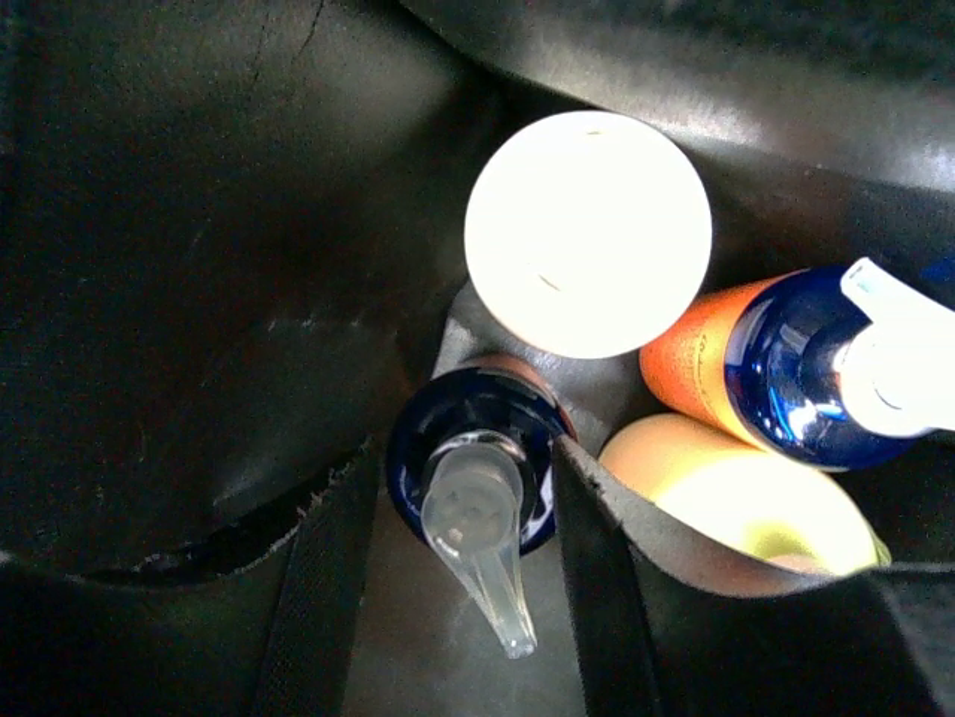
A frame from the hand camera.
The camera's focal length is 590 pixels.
Q: Is the yellow-green bottle located at (731, 501) positioned to the left or right of the gripper in this frame?
A: right
Q: The orange bottle located at (475, 478): nearer than 2 cm to the end effector's fingertips? Yes or no?
A: no
